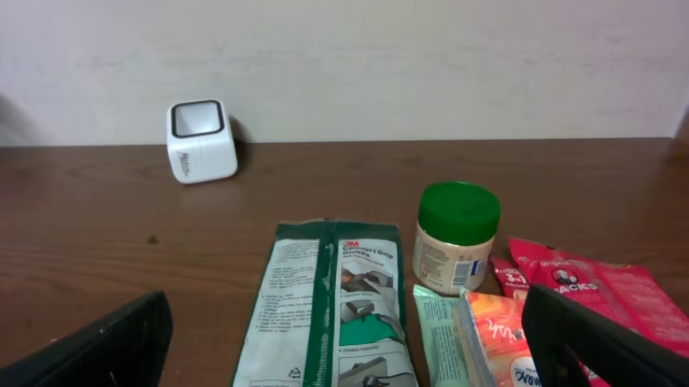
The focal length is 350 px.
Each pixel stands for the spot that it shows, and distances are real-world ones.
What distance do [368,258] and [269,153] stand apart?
32.1 centimetres

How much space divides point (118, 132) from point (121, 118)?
0.097ft

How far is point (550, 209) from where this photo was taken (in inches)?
16.93

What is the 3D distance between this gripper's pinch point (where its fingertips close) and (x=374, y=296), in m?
0.205

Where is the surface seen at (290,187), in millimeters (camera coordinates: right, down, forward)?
(-71, -6, 489)

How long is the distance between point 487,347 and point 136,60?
24.60 inches

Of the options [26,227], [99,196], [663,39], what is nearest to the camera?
[26,227]

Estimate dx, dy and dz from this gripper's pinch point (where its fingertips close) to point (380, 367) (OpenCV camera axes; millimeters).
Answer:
(27, 85, 142)

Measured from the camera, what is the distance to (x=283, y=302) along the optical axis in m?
0.298

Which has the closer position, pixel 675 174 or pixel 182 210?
pixel 182 210

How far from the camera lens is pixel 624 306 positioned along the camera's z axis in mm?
256

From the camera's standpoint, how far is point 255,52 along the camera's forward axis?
1.798 feet

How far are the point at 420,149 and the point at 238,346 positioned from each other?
1.384 feet

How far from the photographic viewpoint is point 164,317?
9.0 cm

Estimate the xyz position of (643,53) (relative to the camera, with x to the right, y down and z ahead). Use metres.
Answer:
(0.468, -0.215, 0.536)

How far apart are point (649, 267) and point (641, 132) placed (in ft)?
1.260

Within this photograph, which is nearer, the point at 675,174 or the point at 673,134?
the point at 675,174

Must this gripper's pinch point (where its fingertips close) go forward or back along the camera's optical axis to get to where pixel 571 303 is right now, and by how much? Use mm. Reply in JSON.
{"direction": "back", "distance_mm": 17}

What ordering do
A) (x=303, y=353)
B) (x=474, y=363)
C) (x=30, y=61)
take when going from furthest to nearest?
1. (x=30, y=61)
2. (x=303, y=353)
3. (x=474, y=363)

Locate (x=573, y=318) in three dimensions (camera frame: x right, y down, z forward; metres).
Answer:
(0.050, 0.027, 0.075)

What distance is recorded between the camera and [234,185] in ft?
1.636

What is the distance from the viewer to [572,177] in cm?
49.5

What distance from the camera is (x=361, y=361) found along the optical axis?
242 millimetres

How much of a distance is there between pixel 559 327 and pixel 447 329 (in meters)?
0.191

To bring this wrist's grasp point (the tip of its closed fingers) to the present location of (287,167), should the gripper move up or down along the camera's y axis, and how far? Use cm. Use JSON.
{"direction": "up", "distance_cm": 7.3}

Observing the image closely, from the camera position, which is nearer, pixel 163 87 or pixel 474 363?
pixel 474 363

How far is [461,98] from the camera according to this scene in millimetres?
577
